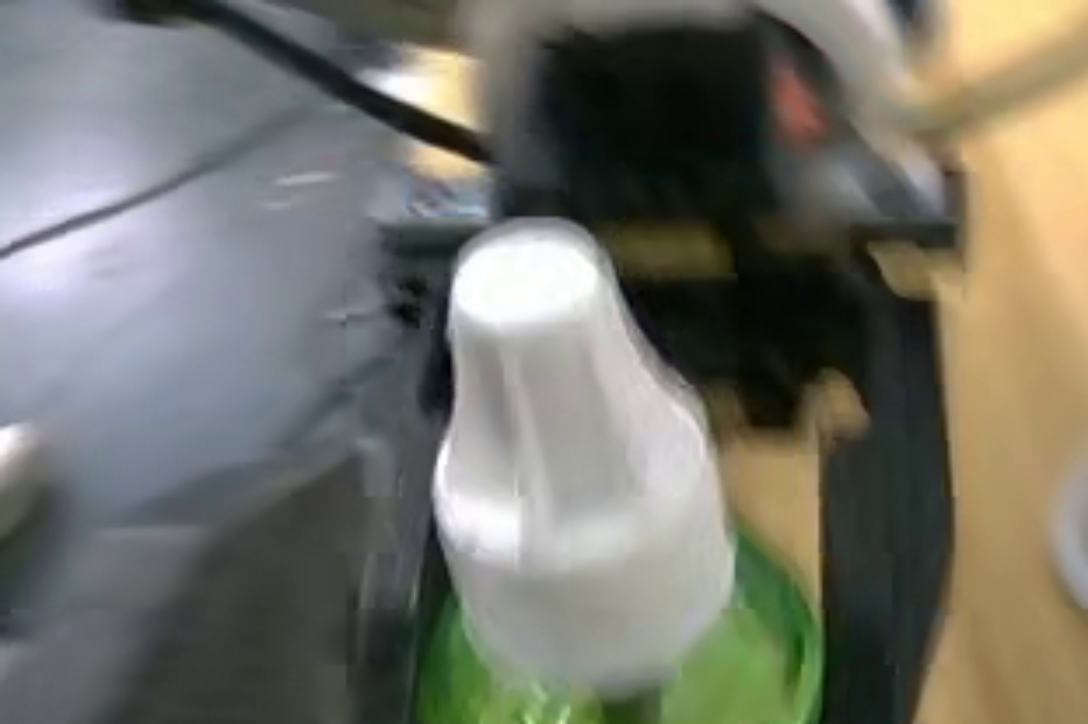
Measured across, the white cap @ (578, 487) comes to 2.3 cm.
A string stretched from the bottle @ (624, 662) to the white cap @ (578, 487) would measure 2.2 cm.
